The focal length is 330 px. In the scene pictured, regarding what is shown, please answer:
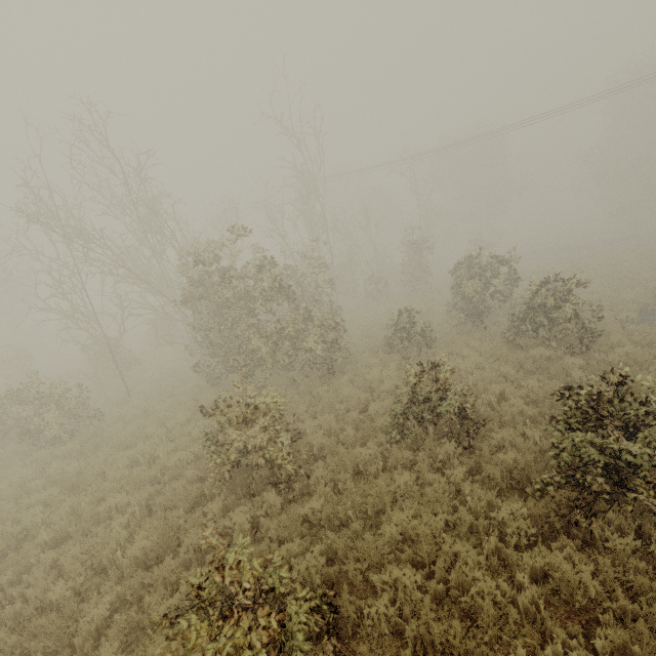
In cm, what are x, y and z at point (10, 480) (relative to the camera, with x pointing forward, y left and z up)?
(1029, 995, -477)

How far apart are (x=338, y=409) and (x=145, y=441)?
6.62 m

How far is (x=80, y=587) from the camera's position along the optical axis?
245 inches

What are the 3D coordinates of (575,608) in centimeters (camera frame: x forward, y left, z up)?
(449, -339, -384)

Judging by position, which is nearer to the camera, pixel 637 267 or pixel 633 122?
pixel 637 267

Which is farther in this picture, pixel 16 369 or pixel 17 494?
pixel 16 369

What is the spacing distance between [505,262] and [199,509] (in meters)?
15.1

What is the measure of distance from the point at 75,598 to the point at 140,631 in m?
1.92

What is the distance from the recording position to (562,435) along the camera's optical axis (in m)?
5.52

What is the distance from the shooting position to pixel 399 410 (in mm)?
8055

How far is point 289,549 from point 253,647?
3064mm

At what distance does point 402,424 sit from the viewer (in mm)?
8172

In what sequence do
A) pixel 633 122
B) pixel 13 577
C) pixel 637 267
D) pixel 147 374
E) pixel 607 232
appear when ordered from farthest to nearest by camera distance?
pixel 607 232 > pixel 633 122 > pixel 637 267 > pixel 147 374 > pixel 13 577

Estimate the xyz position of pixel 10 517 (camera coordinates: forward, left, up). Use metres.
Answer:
(8.23, 7.96, -4.75)

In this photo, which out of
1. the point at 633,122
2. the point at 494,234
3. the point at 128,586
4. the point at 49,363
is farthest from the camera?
the point at 494,234

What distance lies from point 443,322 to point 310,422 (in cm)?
1089

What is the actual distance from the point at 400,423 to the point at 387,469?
1118 millimetres

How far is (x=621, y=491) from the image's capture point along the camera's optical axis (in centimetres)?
553

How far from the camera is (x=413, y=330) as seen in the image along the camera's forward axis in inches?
536

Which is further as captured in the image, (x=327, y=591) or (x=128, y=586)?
(x=128, y=586)

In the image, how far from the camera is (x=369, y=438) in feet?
28.9

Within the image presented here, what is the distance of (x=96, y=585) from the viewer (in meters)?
6.27

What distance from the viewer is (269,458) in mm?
7184
